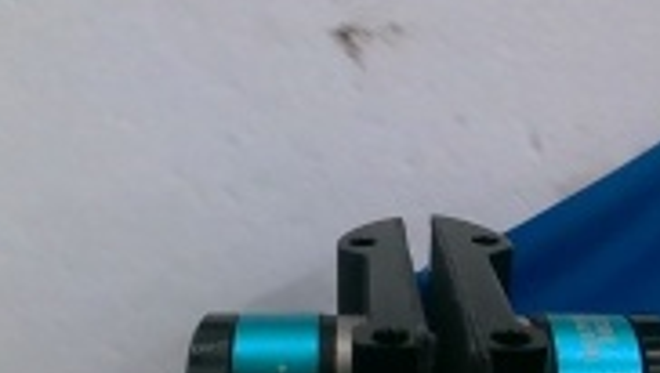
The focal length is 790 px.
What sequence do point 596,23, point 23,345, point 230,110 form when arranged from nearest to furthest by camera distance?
point 23,345, point 230,110, point 596,23

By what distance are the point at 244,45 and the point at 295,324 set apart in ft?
0.230

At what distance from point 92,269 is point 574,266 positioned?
2.73 inches

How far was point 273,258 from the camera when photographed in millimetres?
118

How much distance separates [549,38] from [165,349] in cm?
9.4

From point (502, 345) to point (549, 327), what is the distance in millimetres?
11

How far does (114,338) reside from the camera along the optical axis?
10.7 cm

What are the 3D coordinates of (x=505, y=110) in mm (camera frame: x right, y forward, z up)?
(31, 141, 13)

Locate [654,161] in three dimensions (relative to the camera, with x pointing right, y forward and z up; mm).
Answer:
(53, 128, 4)

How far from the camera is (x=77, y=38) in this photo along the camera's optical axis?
13.9 cm

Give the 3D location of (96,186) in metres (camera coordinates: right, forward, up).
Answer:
(-0.036, 0.122, 0.000)

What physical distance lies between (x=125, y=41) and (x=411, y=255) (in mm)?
67

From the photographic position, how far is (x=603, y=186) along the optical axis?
123mm

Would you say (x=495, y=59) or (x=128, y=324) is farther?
(x=495, y=59)

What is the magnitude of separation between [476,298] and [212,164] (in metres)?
0.056

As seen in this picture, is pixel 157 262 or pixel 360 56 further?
pixel 360 56

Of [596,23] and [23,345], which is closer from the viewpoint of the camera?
[23,345]

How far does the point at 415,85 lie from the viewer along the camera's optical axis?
0.465ft

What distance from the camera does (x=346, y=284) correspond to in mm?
96

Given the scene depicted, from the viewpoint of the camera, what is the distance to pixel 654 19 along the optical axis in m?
0.160

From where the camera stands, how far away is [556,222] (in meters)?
0.114

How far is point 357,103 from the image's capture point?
0.451 ft

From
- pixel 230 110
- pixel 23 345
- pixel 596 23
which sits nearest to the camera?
pixel 23 345
